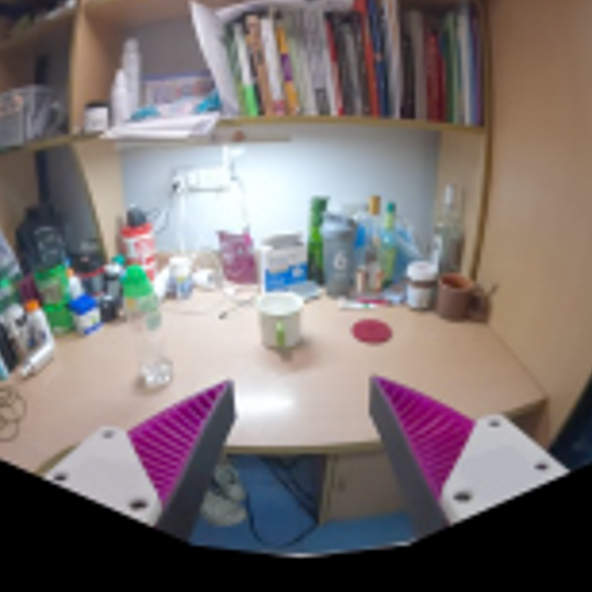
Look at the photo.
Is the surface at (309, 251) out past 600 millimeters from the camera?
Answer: yes
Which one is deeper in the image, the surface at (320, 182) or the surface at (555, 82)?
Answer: surface at (320, 182)
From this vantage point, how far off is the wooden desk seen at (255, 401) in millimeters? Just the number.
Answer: 569
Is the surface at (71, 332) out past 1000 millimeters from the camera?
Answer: no
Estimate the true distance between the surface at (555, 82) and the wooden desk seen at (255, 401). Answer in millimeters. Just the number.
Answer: 807
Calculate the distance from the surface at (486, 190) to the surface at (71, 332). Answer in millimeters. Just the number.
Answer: 1099
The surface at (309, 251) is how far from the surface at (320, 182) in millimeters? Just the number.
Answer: 271
